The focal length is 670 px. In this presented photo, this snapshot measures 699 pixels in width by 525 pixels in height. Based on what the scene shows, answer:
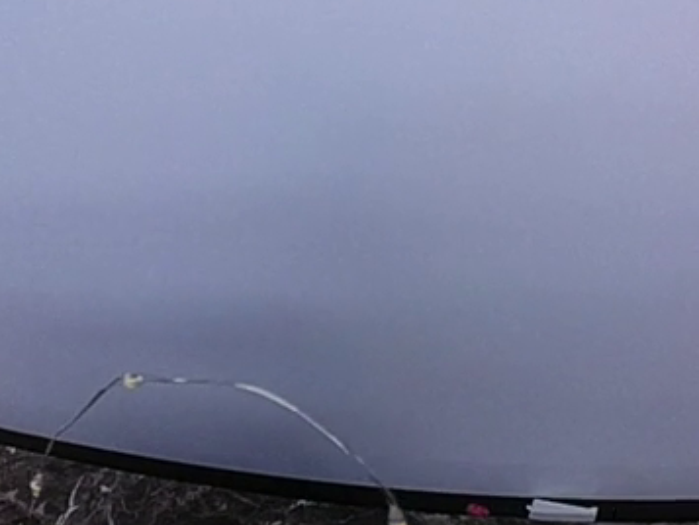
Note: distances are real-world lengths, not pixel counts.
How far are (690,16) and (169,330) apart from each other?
48.1 cm

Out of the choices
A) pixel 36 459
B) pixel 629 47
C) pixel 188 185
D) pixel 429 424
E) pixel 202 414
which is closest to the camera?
pixel 629 47

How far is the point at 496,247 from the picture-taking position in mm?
453

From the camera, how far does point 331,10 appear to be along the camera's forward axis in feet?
1.283

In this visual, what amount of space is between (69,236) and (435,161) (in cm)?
33.1

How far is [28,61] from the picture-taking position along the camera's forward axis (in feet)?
1.540

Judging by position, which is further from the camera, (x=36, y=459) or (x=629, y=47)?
(x=36, y=459)

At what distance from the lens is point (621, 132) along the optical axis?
38.2 centimetres

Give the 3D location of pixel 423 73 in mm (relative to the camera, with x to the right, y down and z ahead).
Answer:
(44, -116, 399)

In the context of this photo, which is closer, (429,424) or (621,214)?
(621,214)

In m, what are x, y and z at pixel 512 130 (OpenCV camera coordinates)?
(0.100, -0.083, 0.403)

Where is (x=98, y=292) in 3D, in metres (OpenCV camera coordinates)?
(-0.229, 0.027, 0.586)

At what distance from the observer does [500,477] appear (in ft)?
1.915

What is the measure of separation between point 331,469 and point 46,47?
17.99 inches

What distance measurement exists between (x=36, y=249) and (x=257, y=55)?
0.304m

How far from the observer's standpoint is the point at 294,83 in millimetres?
425

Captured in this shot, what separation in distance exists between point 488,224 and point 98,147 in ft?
0.988

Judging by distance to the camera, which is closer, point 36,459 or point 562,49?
point 562,49

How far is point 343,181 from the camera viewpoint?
45.6cm

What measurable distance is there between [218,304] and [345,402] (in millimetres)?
139

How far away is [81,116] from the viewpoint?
0.485 meters

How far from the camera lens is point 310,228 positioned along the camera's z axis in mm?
486

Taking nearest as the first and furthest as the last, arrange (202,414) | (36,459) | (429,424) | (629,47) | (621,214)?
(629,47) → (621,214) → (429,424) → (202,414) → (36,459)
